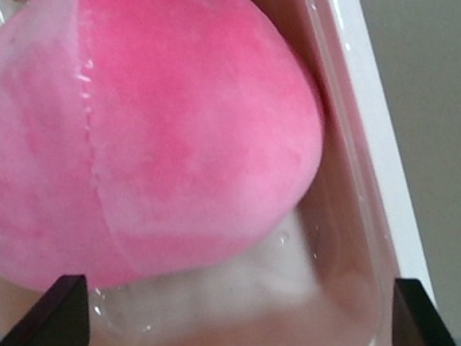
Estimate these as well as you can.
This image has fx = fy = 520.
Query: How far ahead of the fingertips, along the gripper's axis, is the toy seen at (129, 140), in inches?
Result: 1.3
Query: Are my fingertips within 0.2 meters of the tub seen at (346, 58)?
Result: yep
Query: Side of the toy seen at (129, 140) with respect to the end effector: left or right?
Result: left
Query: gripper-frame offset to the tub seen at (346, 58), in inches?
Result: right 1.4, up 2.8, forward 1.8
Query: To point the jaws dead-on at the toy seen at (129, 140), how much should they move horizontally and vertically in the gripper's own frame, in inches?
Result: left 1.7, up 1.7
